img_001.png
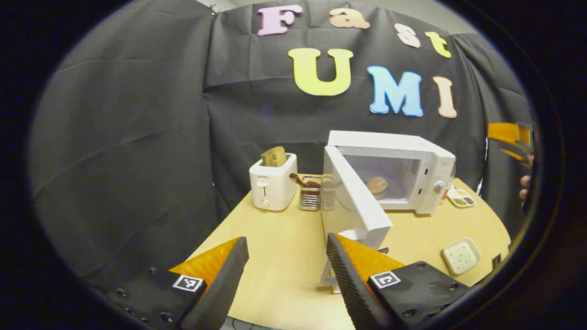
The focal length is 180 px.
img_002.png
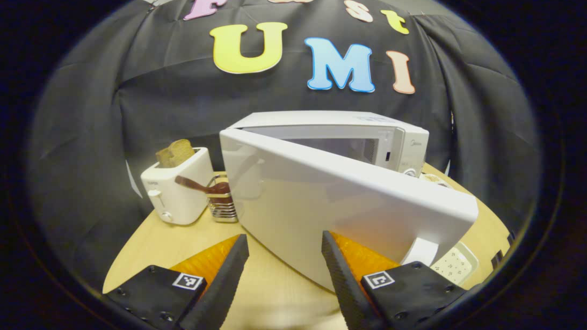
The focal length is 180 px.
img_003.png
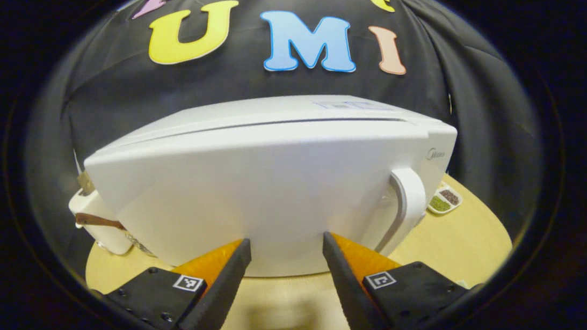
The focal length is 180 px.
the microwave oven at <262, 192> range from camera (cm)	12.3
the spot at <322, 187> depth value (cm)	12.7
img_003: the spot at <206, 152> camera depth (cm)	10.2
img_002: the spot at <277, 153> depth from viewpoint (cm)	18.8
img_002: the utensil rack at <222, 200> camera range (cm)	40.0
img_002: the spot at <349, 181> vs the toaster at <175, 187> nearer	spot at <349, 181>
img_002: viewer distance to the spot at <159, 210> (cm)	35.1
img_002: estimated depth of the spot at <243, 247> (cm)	12.8
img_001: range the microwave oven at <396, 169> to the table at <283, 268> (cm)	61.9
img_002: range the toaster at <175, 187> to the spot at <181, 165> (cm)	7.9
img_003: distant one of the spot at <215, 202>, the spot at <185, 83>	spot at <185, 83>
